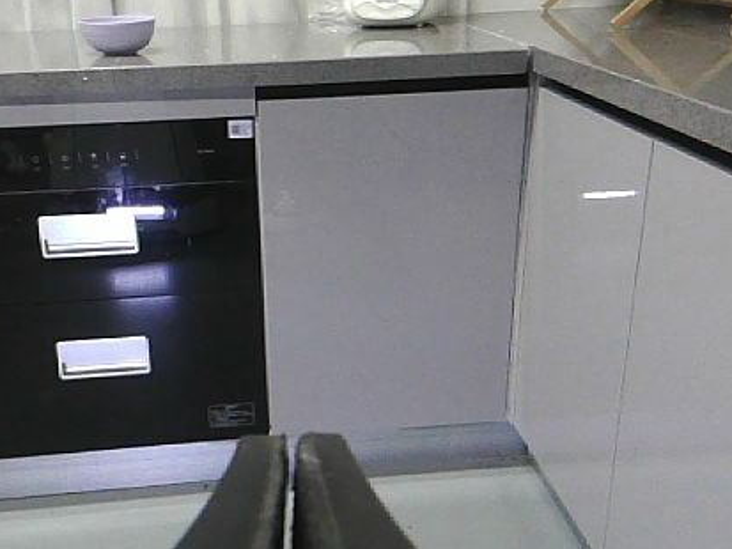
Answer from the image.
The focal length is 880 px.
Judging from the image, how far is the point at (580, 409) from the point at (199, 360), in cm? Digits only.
66.8
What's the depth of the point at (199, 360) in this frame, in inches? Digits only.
63.1
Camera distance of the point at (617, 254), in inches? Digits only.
47.8
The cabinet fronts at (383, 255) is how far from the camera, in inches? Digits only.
62.0
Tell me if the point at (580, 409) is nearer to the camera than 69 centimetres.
No
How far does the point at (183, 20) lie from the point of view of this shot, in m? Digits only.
1.967
